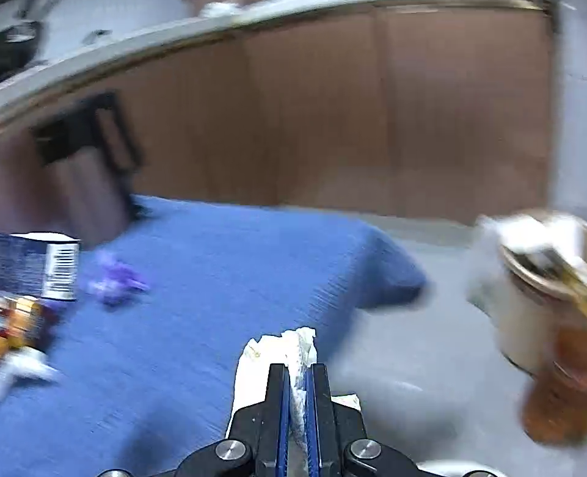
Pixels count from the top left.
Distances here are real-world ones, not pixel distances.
What is the Euclidean distance between the point at (213, 93) and the point at (571, 57)?
926 mm
What's the distance to the point at (176, 10) from the camera position?
1455 mm
What distance separates the point at (176, 10) from the point at (243, 106)?
805 mm
How far away from the viewer does the point at (266, 151) sit?
1286 mm
Which is the more distant of the point at (213, 93) and the point at (571, 57)?
the point at (213, 93)
Measure the point at (113, 433) to the point at (452, 259), straight line.
1056 mm
